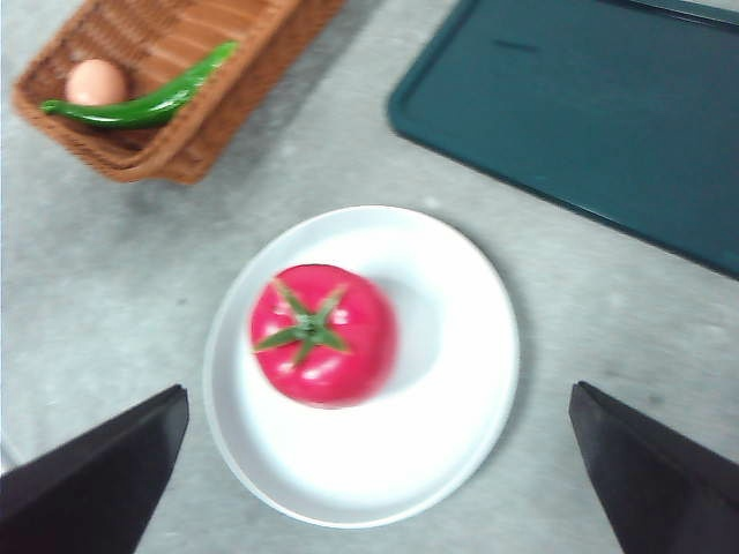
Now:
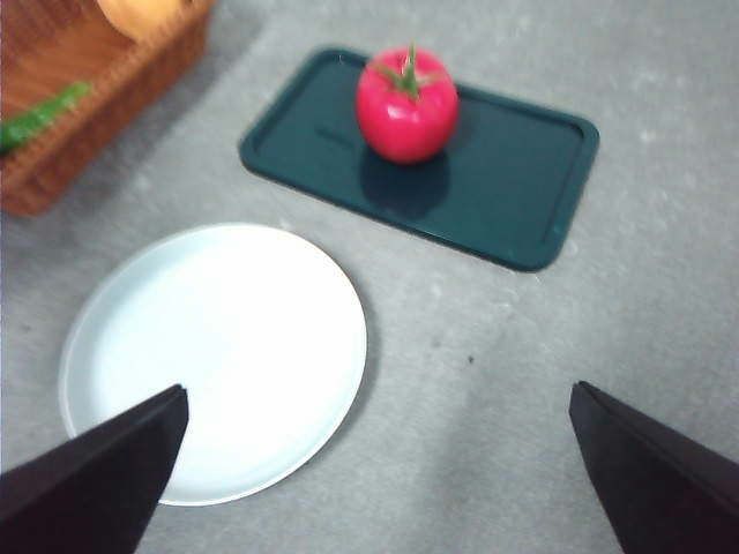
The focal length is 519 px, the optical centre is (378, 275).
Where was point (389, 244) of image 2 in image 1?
[557, 231]
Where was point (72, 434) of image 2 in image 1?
[214, 423]
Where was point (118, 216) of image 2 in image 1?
[264, 186]
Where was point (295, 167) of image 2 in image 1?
[447, 129]
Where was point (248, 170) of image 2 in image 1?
[395, 132]
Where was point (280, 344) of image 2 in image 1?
[417, 348]
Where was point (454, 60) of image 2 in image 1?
out of view
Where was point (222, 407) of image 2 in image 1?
[354, 412]
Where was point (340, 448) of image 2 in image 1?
[476, 481]
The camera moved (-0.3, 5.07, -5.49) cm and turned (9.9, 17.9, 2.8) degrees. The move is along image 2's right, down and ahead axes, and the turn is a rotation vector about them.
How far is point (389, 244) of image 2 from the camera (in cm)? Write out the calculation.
Match in image 1: (557, 231)
Lens distortion: small
Corrected for the turn = (557, 231) rotated by (-9.9, -17.9, -2.8) degrees = (388, 317)
Disparity in y = 317 - 244 = 73 px
Pixels from centre = 317 - 275 = 42 px
Depth = (focal length × move down - pixels from centre × move ahead) / disparity = (519 × 5.07 - 42 × (-5.49)) / 73 = (2631.33 - (-230.58)) / 73 = 2861.91 / 73 = 39.2 cm
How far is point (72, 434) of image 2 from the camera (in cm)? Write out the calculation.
Match in image 1: (214, 423)
Lens distortion: small
Corrected for the turn = (214, 423) rotated by (-9.9, -17.9, -2.8) degrees = (-2, 579)
Disparity in y = 579 - 434 = 145 px
Pixels from centre = 579 - 275 = 304 px
Depth = (focal length × move down - pixels from centre × move ahead) / disparity = (519 × 5.07 - 304 × (-5.49)) / 145 = (2631.33 - (-1668.96)) / 145 = 4300.29 / 145 = 29.7 cm
